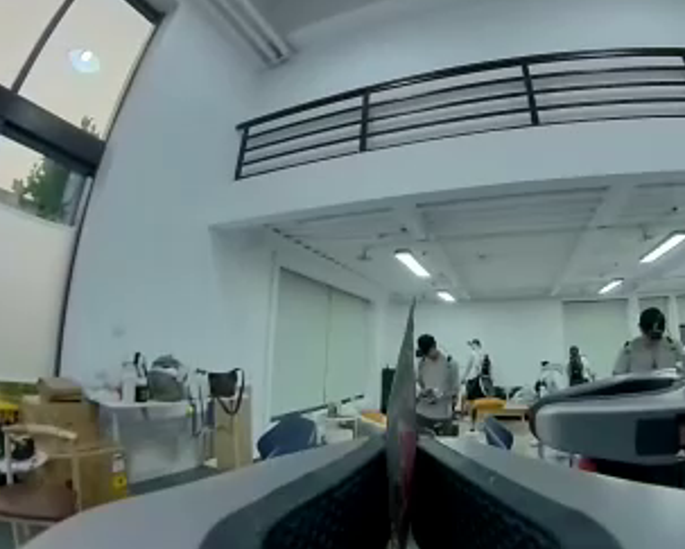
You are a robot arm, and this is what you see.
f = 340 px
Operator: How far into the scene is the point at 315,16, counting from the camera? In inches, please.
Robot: 156.6 in.
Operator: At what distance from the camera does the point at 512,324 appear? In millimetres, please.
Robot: 6426 mm.
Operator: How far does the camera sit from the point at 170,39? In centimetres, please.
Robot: 328.3 cm.
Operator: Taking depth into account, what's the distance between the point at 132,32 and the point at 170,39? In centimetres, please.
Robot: 45.5 cm.
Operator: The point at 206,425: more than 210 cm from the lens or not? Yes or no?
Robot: Yes.
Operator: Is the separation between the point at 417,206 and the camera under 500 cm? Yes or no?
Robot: Yes.
